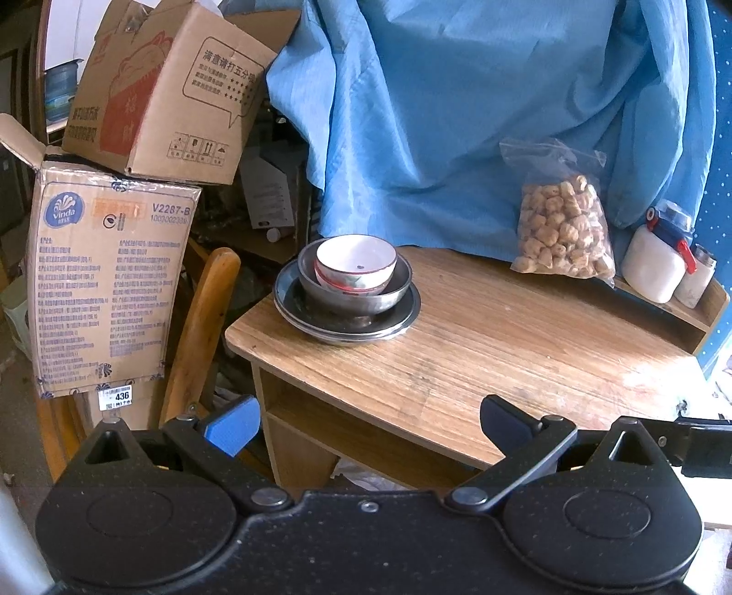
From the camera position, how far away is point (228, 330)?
1.136 ft

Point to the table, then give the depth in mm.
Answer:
[481, 348], 382 mm

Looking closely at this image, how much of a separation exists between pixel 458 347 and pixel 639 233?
1.203 ft

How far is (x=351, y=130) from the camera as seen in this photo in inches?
16.92

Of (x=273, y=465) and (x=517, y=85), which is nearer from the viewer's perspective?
(x=517, y=85)

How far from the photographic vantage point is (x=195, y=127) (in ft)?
0.983

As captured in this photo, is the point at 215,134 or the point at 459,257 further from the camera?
the point at 459,257

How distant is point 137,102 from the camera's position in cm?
23.4

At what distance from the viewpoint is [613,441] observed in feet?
0.234

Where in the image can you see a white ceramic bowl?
(356,263)

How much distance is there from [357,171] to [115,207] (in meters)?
0.347

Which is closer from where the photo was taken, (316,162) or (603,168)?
(316,162)

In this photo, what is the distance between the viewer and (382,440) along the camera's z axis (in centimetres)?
42.9

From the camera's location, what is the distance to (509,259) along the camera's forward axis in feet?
1.703

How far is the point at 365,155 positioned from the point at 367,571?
1.706ft

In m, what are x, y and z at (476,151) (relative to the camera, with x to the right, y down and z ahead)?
(0.168, -0.255, 0.482)

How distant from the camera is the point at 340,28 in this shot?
320mm

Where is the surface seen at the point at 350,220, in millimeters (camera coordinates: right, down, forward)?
(-30, -143, 517)

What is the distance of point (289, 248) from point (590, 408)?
0.508 meters

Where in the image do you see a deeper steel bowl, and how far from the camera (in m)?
(355, 286), 0.345 m

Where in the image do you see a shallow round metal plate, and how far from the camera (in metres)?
[347,321], 0.340 metres
